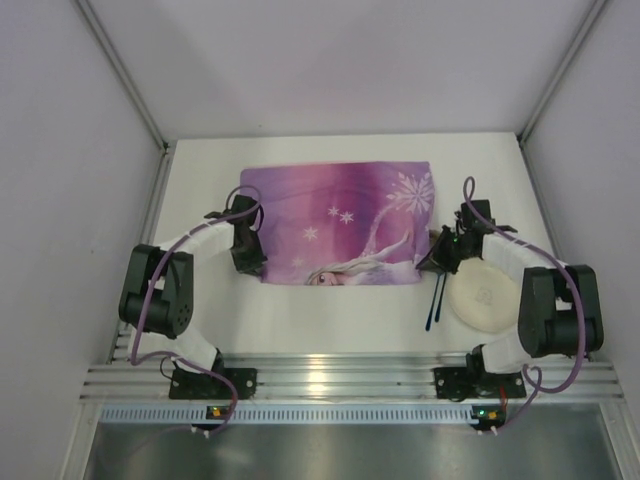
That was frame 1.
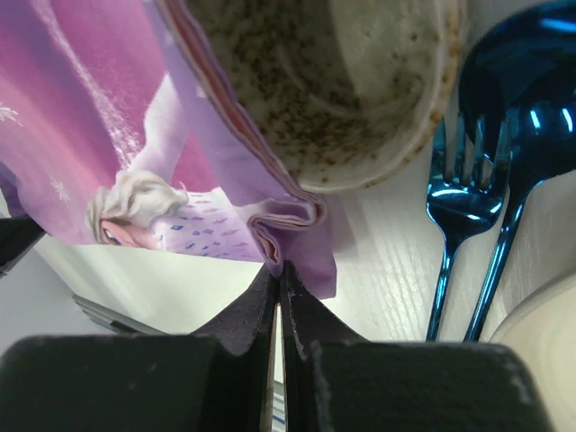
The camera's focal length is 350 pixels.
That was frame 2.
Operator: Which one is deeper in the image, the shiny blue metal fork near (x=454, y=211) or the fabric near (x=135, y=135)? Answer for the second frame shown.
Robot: the fabric
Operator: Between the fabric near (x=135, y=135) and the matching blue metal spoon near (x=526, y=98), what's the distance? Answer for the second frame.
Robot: approximately 19.0 centimeters
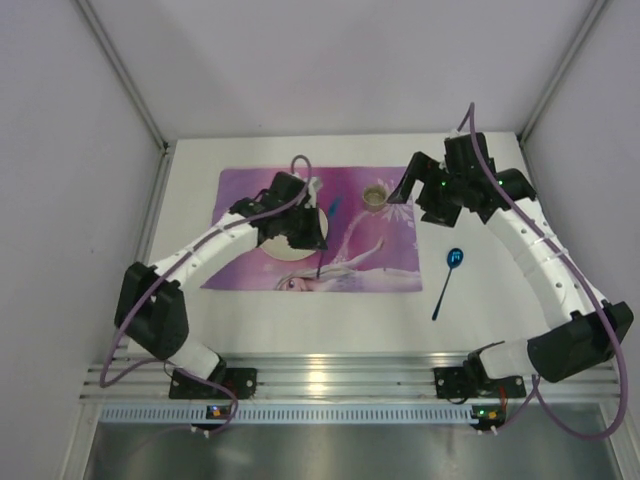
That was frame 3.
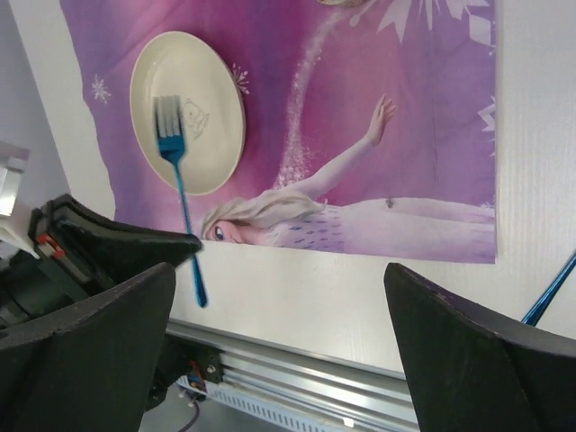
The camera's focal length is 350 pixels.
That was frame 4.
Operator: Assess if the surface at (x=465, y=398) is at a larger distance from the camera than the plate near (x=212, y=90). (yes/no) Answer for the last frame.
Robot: no
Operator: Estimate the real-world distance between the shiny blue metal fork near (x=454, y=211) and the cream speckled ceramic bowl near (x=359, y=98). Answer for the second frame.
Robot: approximately 5.1 centimeters
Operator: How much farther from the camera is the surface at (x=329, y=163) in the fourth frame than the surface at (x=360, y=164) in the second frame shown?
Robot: 28.3 centimeters
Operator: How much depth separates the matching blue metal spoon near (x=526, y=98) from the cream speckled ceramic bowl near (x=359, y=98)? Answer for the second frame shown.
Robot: approximately 2.7 centimeters
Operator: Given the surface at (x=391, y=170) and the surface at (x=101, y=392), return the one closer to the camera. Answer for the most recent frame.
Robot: the surface at (x=101, y=392)
